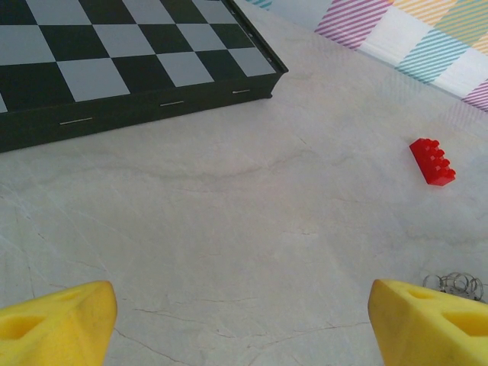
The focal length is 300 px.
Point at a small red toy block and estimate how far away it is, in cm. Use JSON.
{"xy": [438, 173], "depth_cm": 38.6}
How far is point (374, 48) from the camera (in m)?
0.528
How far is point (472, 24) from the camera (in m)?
0.488
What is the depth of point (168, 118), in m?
0.285
